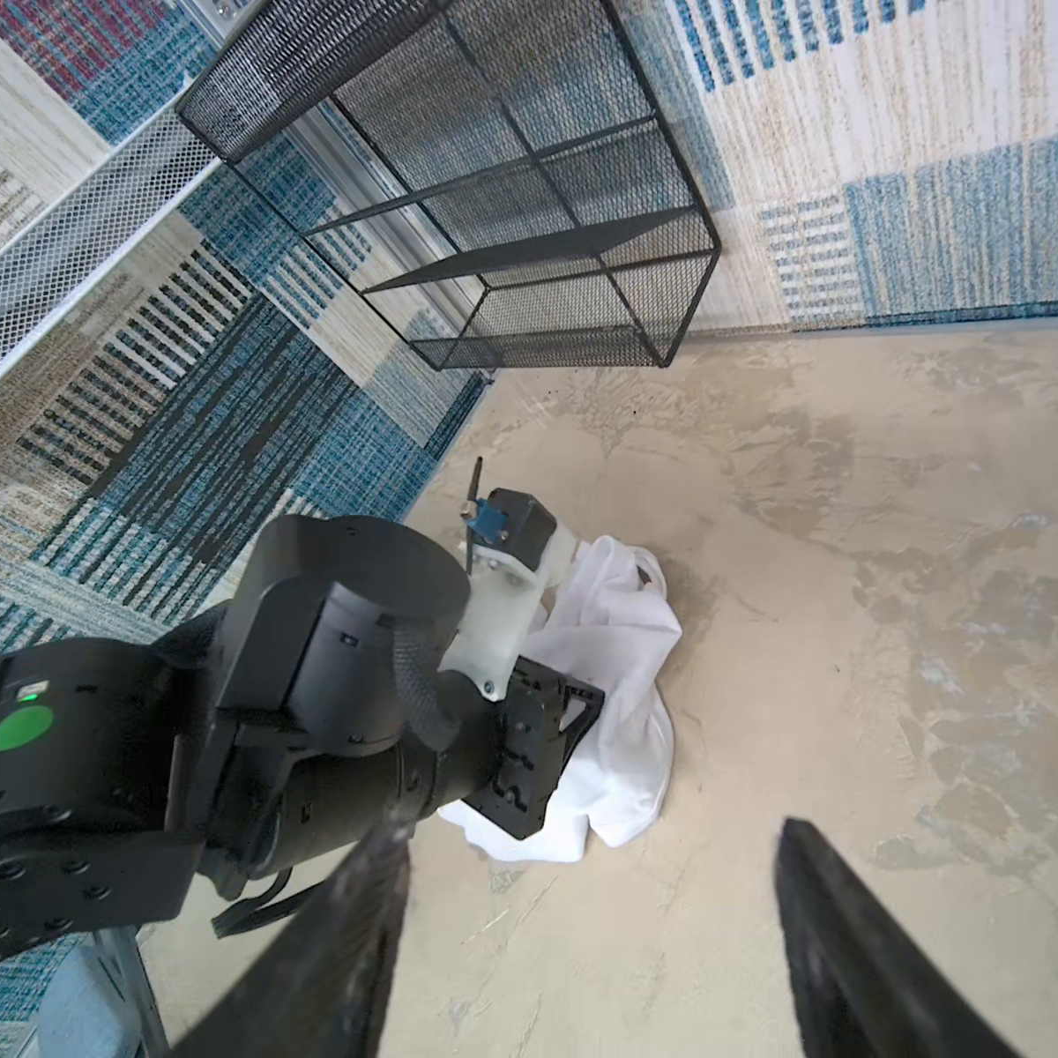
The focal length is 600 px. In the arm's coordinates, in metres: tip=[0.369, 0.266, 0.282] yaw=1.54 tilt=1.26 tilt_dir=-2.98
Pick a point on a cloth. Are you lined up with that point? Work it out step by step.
Cloth: pixel (609, 633)
Going straight down, the gripper lands at: (890, 1007)
Offset right in the image ≈ -0.110 m
Offset up in the image ≈ 0.192 m
Image right, in the arm's axes = (cos(yaw), sin(yaw)) = (cos(1.54), sin(1.54)) = (0.031, 1.000)
Image up, in the arm's axes = (-sin(yaw), cos(yaw)) = (-1.000, 0.031)
Move = offset right · image right + offset up · image up = -0.110 · (0.031, 1.000) + 0.192 · (-1.000, 0.031) = (-0.195, -0.104) m
Goal = tip + move = (0.369, 0.266) + (-0.195, -0.104) = (0.174, 0.162) m
Length of the move = √((-0.195)² + (-0.104)²) = 0.221 m
Lined up (within 0.02 m)? 0.221 ≥ 0.02, so no
